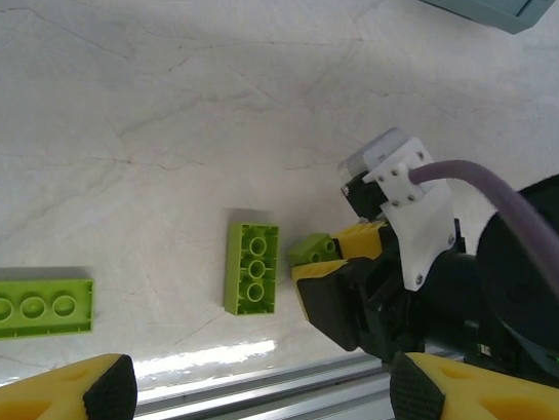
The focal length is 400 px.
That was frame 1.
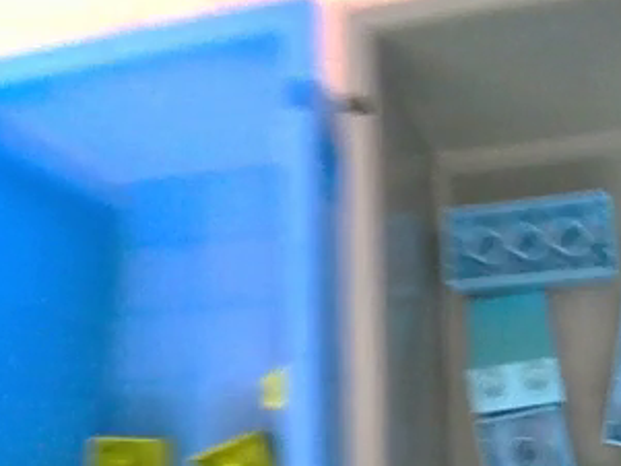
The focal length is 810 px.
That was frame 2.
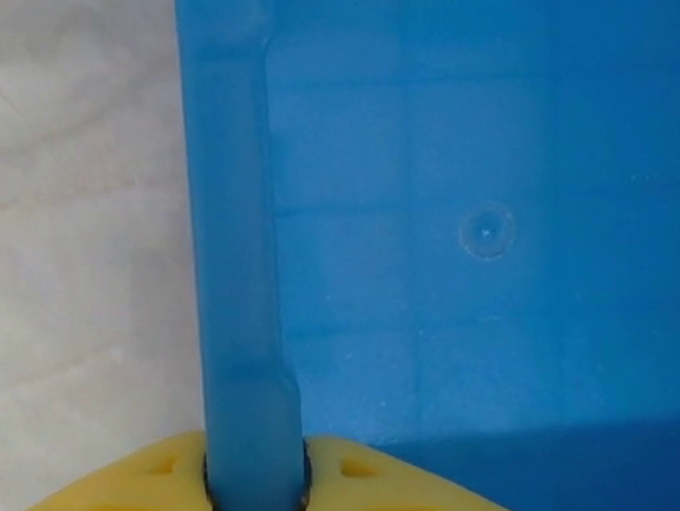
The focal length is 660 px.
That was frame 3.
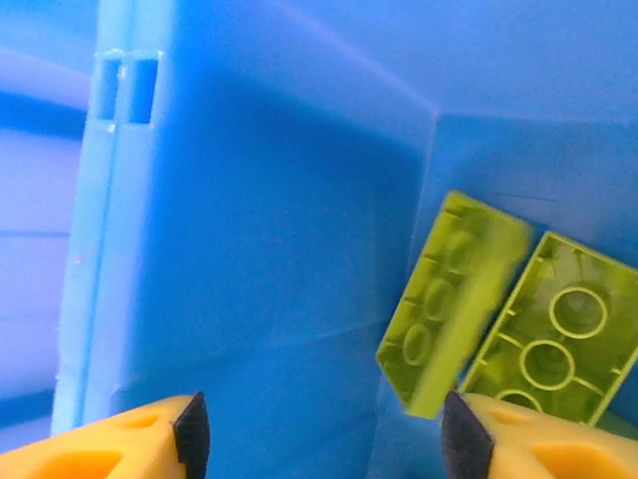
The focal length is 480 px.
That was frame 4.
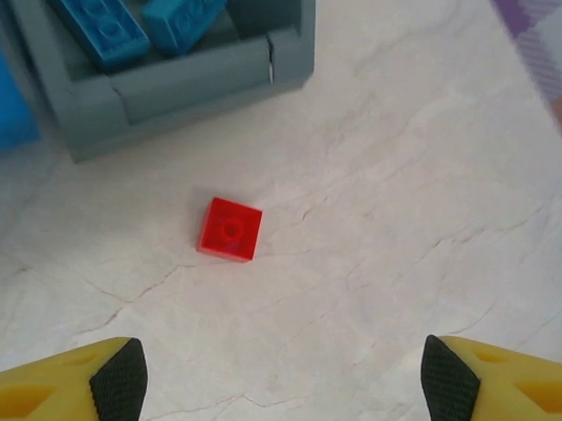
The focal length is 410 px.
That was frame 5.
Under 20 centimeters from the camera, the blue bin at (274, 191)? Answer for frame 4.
yes
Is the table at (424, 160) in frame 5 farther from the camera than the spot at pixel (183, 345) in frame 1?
yes
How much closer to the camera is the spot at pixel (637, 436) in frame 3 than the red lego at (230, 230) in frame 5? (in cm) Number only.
3.9
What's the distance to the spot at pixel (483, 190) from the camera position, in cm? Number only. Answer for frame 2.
35.6
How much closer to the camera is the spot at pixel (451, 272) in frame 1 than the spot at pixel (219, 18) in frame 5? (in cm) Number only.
7.8
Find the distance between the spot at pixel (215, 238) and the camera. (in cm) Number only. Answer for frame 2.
39.2
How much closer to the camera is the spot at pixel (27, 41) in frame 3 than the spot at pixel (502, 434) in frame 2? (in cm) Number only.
14.1
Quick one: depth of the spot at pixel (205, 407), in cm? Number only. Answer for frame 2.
37.1
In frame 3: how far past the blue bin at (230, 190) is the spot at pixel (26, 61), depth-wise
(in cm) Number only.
9.4
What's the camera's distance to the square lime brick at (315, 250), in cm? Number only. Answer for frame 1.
30.5
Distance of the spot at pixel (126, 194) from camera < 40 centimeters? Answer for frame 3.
yes
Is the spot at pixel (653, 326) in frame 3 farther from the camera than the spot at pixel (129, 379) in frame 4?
yes
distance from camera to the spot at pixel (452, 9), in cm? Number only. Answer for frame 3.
17.9
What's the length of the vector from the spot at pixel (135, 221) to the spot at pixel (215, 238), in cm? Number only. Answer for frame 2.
4.6
